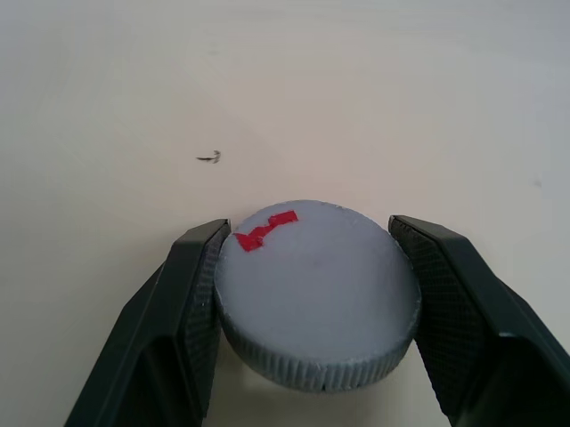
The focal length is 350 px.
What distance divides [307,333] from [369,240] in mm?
31

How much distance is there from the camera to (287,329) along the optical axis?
0.225 ft

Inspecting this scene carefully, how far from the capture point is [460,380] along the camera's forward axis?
6.3cm

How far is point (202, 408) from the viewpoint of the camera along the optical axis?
0.219 feet

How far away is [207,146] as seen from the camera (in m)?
0.147

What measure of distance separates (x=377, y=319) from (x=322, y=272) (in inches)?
0.61

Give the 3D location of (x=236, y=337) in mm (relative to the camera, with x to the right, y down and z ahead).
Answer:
(-9, 26, 70)

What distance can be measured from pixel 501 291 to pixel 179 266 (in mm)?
60

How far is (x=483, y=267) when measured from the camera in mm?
67

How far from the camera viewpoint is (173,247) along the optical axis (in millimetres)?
76

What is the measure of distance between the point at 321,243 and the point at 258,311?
0.080ft

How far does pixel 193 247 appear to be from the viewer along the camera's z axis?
76 millimetres

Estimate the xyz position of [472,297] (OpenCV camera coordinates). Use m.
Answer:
(0.033, 0.016, 0.061)

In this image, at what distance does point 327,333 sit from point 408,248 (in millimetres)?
34

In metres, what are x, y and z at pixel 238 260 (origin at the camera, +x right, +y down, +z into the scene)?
(-0.010, 0.012, 0.082)

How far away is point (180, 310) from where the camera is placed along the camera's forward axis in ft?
0.197

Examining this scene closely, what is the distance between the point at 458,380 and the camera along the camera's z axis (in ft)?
0.208
